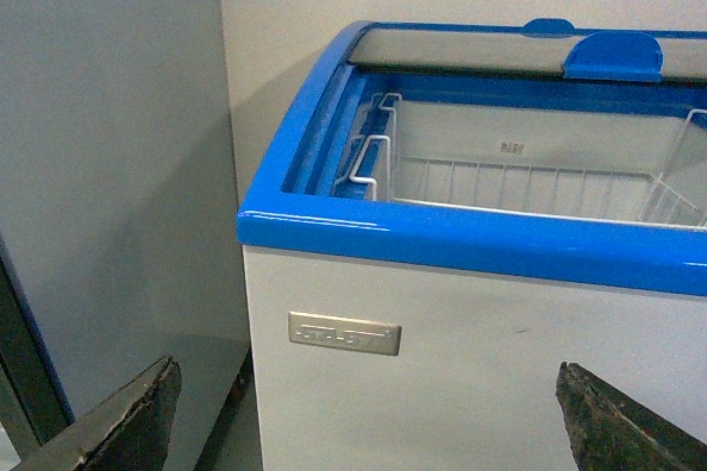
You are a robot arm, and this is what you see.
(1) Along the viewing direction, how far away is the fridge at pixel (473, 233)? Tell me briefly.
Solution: The fridge at pixel (473, 233) sits about 25.4 cm away.
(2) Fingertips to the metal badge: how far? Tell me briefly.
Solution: My estimate: 20.5 cm.
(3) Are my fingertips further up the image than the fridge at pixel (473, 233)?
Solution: No.
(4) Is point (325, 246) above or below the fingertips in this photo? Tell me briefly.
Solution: In the photo, point (325, 246) is above the fingertips.
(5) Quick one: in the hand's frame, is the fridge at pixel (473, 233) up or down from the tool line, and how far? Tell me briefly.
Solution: You'd move 3.8 cm down.
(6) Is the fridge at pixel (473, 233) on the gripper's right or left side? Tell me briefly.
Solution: Going by the photo, right.
